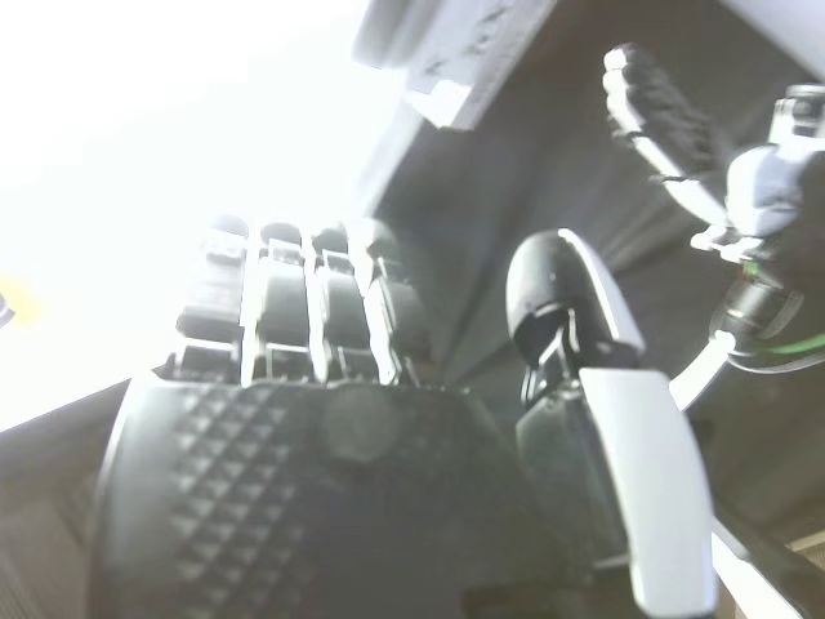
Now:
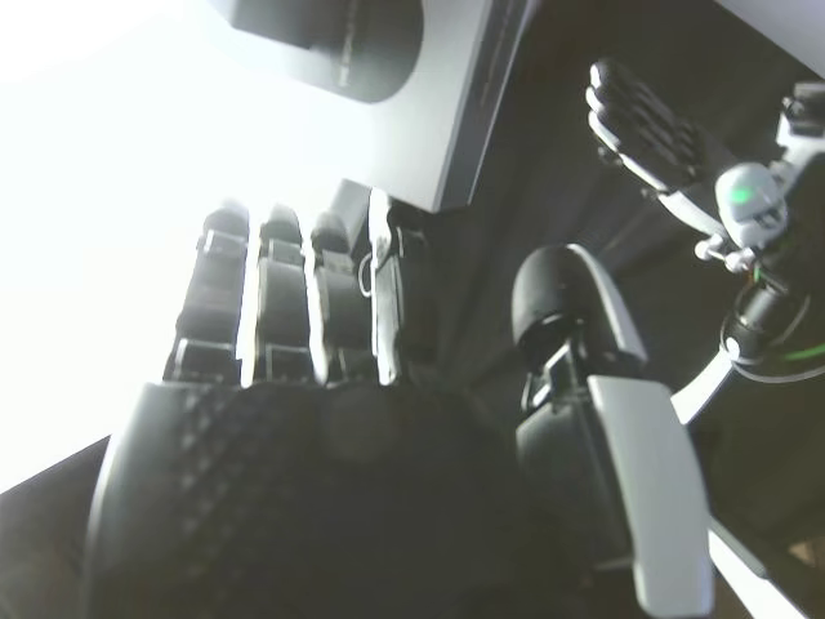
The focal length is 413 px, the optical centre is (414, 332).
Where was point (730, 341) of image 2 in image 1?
[721, 333]
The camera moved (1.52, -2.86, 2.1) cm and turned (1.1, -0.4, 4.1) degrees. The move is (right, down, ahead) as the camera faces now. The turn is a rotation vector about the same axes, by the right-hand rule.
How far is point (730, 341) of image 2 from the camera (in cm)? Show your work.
Same point in image 1: (721, 333)
Lens distortion: too large to triangulate
Estimated depth ≈ 46.6 cm
